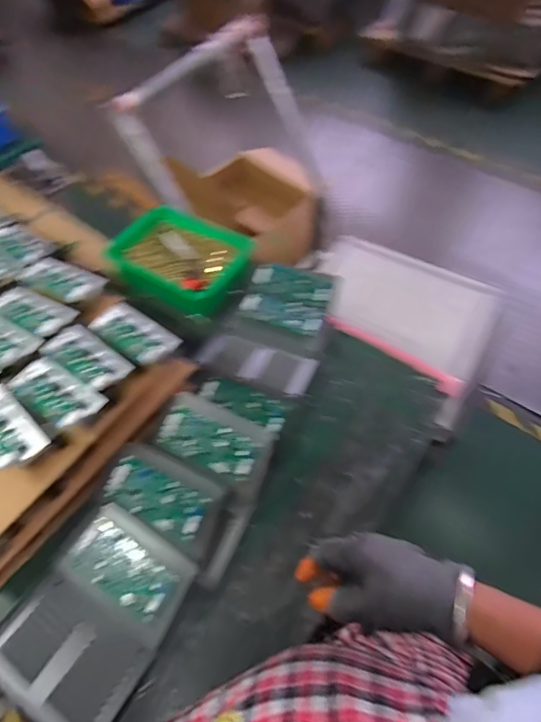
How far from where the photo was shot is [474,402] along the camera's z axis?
1429mm

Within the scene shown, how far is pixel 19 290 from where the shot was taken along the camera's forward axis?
2.212 ft

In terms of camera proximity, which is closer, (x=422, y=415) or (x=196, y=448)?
(x=196, y=448)

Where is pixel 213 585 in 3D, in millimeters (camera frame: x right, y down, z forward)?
(-75, 294, 567)

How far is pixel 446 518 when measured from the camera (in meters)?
1.308

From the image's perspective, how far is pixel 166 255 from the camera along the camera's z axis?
2.867 feet

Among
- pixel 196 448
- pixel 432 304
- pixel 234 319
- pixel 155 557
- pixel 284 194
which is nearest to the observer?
pixel 155 557

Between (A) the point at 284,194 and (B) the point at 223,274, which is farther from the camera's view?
(A) the point at 284,194

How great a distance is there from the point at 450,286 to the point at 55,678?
1.500 meters

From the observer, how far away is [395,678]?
0.245 m

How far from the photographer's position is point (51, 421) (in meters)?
0.545

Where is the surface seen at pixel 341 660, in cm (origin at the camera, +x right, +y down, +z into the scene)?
(4.2, 17.9, 25.8)

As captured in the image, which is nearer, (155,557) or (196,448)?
(155,557)

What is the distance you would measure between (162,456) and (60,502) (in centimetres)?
14.7

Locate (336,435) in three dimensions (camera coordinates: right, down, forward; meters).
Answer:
(0.106, 0.120, 0.695)

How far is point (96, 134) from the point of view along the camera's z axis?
2.052m

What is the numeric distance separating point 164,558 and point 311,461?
0.821 feet

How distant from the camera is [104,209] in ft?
6.750

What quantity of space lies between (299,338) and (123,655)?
20.35 inches

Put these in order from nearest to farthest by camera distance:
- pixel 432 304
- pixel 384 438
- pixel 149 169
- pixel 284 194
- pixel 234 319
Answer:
pixel 384 438, pixel 234 319, pixel 149 169, pixel 432 304, pixel 284 194

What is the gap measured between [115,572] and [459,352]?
127.9 cm

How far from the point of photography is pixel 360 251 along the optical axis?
1.642 m

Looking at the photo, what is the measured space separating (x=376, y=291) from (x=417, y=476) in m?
0.697
